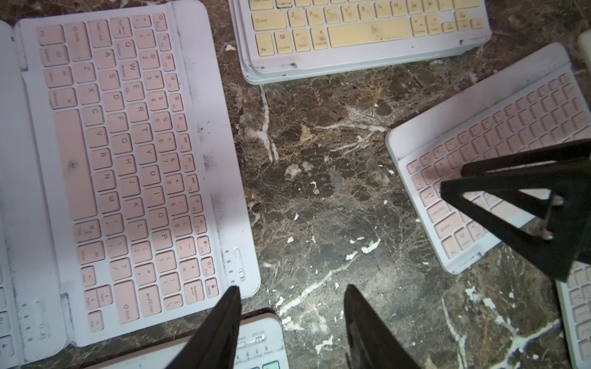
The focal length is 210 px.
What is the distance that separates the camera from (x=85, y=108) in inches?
6.57

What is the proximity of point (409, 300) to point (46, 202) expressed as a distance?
1.059 ft

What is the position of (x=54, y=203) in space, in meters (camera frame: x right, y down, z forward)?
(-0.183, 0.017, 0.160)

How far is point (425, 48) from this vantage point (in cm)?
20.5

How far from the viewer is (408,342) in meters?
0.201

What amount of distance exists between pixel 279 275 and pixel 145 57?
0.690ft

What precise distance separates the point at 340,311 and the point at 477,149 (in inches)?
8.32

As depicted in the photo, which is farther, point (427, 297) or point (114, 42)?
point (427, 297)

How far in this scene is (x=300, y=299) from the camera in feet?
0.619

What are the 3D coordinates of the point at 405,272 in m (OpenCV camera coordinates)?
(0.113, 0.085, 0.204)

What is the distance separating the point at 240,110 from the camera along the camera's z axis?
18.9 cm

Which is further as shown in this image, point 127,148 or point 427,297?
point 427,297

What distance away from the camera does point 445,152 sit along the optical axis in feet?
0.701

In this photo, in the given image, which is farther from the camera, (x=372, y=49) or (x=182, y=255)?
(x=372, y=49)

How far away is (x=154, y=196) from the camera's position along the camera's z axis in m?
0.171

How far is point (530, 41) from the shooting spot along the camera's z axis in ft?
0.786

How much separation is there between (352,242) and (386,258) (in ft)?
0.124

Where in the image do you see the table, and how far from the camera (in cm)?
(320, 191), 19.6 cm
